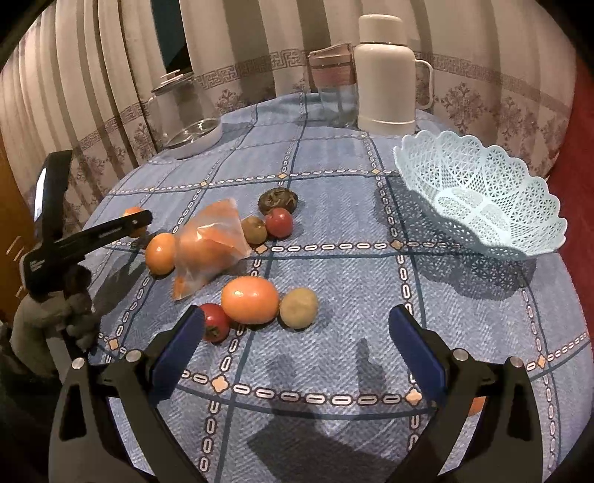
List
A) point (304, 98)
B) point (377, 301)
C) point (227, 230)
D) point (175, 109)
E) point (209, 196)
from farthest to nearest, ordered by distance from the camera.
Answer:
1. point (304, 98)
2. point (175, 109)
3. point (209, 196)
4. point (227, 230)
5. point (377, 301)

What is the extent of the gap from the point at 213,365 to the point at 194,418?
44mm

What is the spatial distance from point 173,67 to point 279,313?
794 mm

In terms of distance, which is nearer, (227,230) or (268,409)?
(268,409)

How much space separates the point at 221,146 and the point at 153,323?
0.392m

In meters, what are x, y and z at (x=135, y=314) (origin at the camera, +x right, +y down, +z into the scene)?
(-0.159, 0.071, 0.180)

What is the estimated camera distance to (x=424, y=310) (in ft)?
0.477

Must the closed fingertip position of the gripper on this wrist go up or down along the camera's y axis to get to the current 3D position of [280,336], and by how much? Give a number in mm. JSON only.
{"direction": "down", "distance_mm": 30}

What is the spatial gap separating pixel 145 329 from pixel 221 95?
630mm

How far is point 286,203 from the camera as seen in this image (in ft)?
0.774

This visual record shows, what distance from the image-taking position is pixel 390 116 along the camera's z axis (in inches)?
13.68

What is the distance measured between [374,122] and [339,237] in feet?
0.963

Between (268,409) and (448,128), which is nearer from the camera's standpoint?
(268,409)

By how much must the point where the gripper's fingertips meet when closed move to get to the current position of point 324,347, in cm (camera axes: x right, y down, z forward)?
(1.9, 3.4, 1.4)

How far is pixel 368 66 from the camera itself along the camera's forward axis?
0.970 ft

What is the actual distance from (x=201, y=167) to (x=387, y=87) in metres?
0.368

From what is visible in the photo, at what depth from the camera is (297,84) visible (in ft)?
1.536

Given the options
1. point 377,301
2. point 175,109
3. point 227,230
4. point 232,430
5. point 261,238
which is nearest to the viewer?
point 232,430

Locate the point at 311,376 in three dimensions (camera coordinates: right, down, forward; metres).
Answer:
(0.011, 0.085, 0.128)

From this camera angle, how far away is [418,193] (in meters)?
0.152

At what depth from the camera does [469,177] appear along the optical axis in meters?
0.231

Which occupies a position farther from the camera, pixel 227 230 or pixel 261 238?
pixel 261 238

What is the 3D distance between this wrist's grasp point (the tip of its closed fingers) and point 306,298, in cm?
2.2

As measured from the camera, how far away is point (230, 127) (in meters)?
0.522

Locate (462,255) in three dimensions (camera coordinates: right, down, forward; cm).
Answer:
(15.6, 1.2, 17.0)

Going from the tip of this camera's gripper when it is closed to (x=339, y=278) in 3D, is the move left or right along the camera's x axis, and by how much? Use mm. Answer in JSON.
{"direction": "right", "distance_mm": 35}

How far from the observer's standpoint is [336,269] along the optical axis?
0.617 ft
